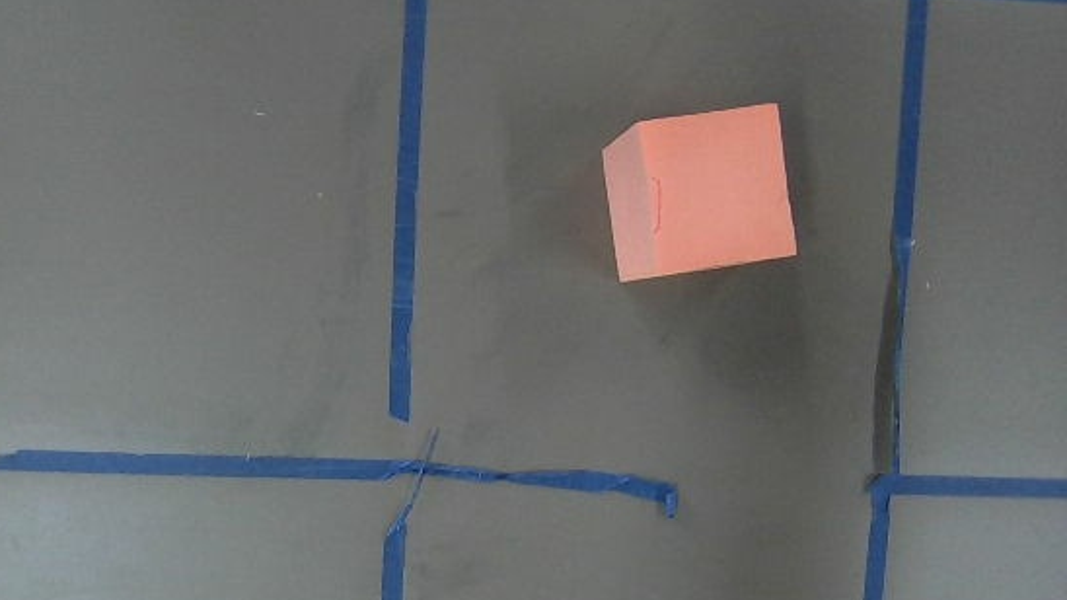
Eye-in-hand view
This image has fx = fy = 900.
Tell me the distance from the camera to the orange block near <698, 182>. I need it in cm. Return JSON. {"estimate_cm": 36.6}
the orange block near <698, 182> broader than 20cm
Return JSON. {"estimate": false}
